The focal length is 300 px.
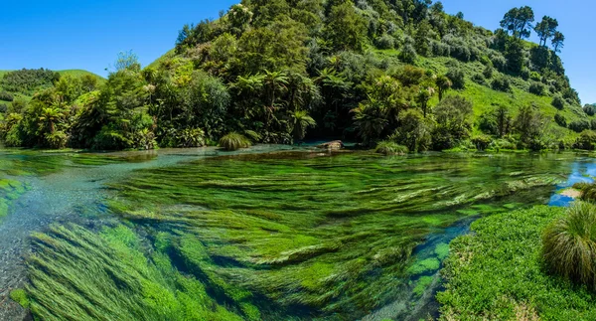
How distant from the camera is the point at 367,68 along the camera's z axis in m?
38.9

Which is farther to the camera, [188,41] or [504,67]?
[504,67]

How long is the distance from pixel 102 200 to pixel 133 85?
64.7 ft

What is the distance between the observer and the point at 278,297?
5066 millimetres

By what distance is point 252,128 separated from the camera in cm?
3281

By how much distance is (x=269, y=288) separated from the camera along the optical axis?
5223 mm

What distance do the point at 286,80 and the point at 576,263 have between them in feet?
100

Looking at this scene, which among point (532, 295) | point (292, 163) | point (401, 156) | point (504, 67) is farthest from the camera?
point (504, 67)

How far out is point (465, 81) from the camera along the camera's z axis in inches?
2103

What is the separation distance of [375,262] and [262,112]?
28523 millimetres

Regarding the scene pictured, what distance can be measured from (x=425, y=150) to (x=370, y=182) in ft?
62.8

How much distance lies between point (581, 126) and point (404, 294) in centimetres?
6268

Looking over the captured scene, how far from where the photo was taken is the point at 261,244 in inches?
260

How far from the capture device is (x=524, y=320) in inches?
181

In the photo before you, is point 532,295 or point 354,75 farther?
point 354,75

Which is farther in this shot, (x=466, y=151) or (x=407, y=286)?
(x=466, y=151)

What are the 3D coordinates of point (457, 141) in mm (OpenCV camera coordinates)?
(16750, -1983, 31891)

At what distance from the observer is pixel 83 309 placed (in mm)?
4586

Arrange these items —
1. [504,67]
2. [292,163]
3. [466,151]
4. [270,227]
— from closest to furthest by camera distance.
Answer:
[270,227] < [292,163] < [466,151] < [504,67]

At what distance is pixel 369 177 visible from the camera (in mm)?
13977

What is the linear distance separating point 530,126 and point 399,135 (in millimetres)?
18442

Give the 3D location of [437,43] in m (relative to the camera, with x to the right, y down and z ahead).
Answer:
(29.25, -24.57, 63.62)

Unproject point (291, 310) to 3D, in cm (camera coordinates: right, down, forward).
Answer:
(-10, 239, 484)
